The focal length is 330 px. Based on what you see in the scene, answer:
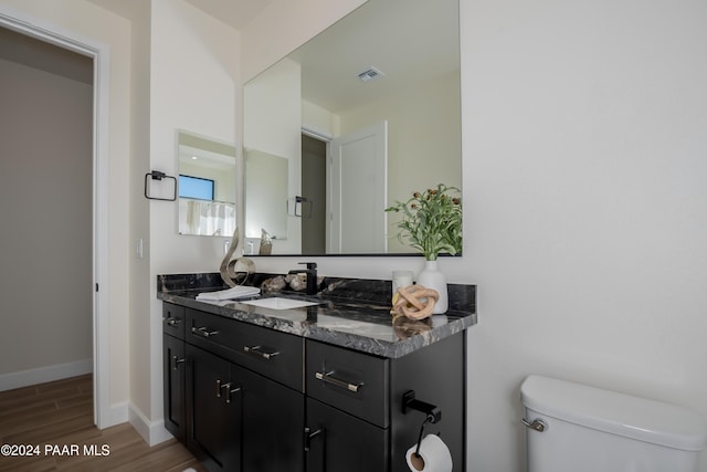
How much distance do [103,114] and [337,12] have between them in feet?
5.26

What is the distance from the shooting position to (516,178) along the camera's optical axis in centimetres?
115

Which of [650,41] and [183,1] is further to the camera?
[183,1]

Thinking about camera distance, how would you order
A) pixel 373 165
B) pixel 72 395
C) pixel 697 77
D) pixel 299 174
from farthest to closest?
pixel 72 395
pixel 299 174
pixel 373 165
pixel 697 77

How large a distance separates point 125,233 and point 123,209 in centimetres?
16

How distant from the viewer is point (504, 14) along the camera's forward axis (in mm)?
1181

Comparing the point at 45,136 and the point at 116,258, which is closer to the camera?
the point at 116,258

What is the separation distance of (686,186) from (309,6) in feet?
6.24

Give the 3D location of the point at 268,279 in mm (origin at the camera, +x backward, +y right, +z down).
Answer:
(-2094, -532, 271)

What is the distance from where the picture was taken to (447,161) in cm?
134

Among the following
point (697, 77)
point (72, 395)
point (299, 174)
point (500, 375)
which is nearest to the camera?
point (697, 77)

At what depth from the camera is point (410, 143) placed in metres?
1.48

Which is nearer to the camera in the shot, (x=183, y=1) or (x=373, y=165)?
(x=373, y=165)

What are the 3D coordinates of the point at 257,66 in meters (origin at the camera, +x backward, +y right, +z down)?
(-2.27, -0.65, -1.16)

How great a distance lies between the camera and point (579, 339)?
1.01 meters

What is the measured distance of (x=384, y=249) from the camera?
153 cm

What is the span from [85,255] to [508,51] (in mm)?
3640

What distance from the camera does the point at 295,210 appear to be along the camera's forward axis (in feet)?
6.71

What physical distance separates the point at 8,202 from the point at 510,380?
3.76m

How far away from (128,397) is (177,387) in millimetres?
678

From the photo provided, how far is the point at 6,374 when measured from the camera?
2.63 m

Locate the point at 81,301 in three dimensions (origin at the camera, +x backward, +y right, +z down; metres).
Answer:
(-3.03, -2.48, 0.59)

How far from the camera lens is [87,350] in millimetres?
3029
